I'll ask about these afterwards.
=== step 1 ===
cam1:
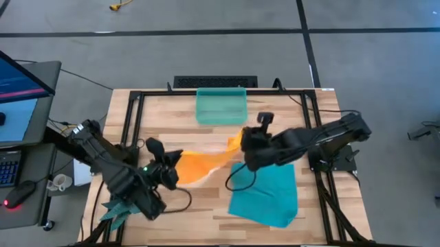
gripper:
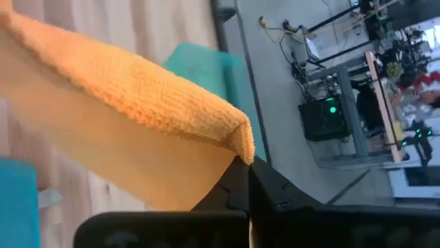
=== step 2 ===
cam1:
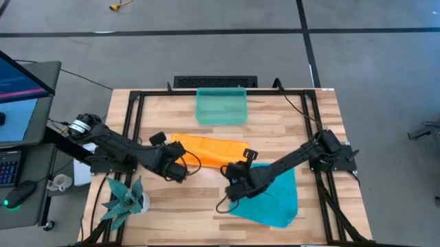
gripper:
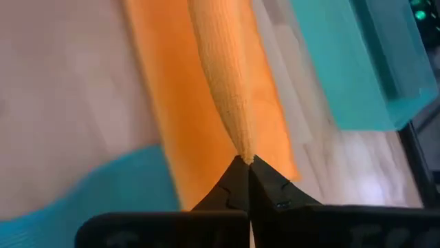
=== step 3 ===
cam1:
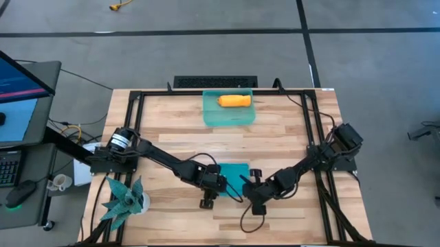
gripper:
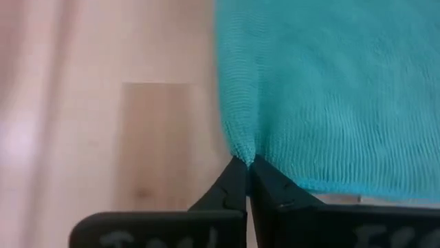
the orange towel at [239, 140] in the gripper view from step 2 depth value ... 11cm
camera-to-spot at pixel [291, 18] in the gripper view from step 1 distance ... 317cm
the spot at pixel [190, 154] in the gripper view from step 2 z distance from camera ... 19cm
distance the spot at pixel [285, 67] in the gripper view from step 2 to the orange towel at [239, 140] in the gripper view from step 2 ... 19cm
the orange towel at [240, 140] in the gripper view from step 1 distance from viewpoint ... 10cm
